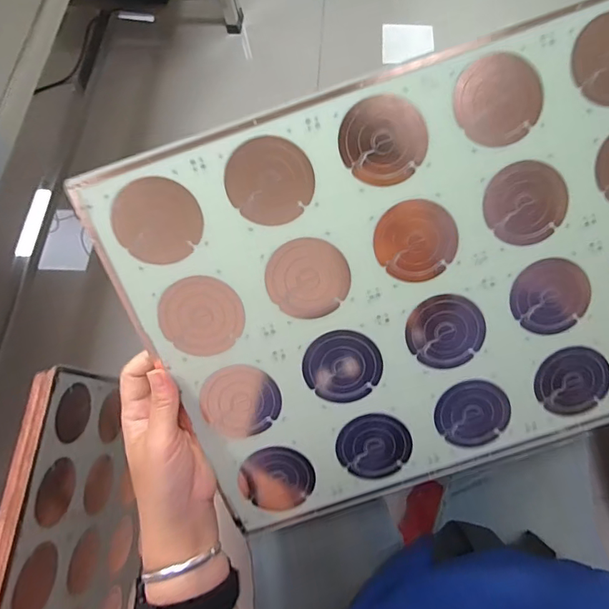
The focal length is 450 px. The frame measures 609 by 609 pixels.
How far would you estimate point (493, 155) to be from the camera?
0.306 meters

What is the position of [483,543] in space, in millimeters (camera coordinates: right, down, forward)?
(172, 220, 449)

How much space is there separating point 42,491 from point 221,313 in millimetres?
326

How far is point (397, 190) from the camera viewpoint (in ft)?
1.056

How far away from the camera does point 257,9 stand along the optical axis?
47.53 inches

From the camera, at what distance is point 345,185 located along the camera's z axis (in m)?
0.324

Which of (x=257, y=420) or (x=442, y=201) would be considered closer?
(x=442, y=201)

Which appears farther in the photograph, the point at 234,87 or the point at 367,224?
the point at 234,87

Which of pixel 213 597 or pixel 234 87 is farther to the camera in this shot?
pixel 234 87

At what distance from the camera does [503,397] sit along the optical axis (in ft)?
1.241

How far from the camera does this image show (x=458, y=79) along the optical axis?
0.291 meters

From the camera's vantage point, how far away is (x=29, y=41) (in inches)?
18.54

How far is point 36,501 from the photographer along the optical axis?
537 mm

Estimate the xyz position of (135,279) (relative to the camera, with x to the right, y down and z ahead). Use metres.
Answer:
(-0.125, -0.022, 0.359)

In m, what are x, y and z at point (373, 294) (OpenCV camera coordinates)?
(0.055, -0.010, 0.354)

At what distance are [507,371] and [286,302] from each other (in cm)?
19.1

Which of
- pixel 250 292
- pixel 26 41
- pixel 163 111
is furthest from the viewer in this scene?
pixel 163 111

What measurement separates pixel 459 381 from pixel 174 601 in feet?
0.863

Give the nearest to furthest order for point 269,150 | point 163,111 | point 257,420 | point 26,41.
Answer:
point 269,150 < point 257,420 < point 26,41 < point 163,111

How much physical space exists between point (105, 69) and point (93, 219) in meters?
0.964

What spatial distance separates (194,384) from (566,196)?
1.072 feet

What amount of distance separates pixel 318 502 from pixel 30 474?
30.3 cm

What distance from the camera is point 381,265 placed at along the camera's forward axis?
34.4cm
